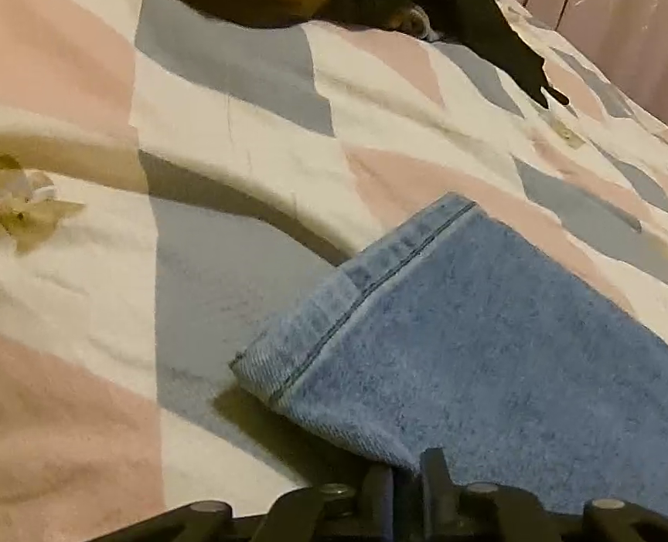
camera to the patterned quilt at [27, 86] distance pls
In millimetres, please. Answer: 239 mm
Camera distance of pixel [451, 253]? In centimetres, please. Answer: 23.1 cm
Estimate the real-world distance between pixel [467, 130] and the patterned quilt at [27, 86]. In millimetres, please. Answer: 295 mm
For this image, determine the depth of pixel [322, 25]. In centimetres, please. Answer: 40.6 cm
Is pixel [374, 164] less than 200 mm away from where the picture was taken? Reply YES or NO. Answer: NO
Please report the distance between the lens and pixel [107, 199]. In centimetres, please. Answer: 21.0 cm
